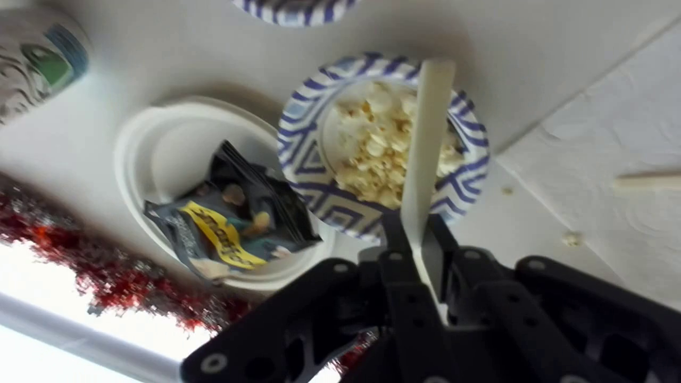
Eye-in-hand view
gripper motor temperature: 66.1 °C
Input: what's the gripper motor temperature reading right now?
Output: the gripper motor temperature is 66.1 °c.
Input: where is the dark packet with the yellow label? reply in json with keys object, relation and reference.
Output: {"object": "dark packet with yellow label", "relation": "in", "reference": "white bowl"}
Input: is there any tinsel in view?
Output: yes, there's some red and silver tinsel along the lower left.
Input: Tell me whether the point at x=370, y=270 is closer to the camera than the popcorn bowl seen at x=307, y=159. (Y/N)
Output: Y.
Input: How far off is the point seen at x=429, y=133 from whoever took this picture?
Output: Approximately 14.9 cm.
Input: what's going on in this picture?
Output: a black gripper holds a long pale utensil over a patterned bowl of popcorn, with a white bowl holding a dark snack packet beside it on a white table.
